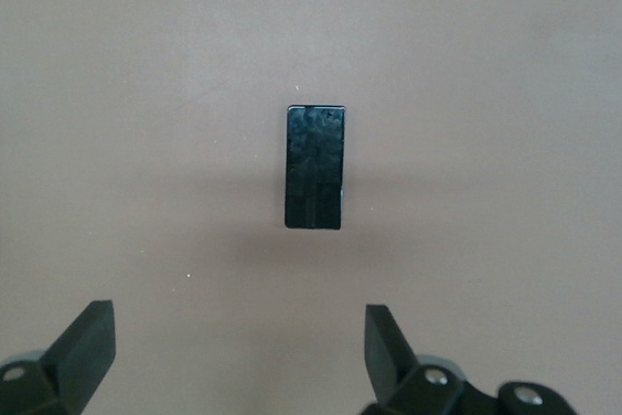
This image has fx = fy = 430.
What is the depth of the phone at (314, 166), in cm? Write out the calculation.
True size ≈ 15.6 cm
Endpoints: (313, 229), (316, 105)
Size in the image = √((316 - 313)² + (229 - 105)²) = 124 px
Depth = focal length · true size / size in the image = 430 · 15.6 / 124 = 54.1 cm
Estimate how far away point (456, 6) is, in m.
0.52
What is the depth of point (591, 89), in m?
0.52
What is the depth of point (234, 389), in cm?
58.6
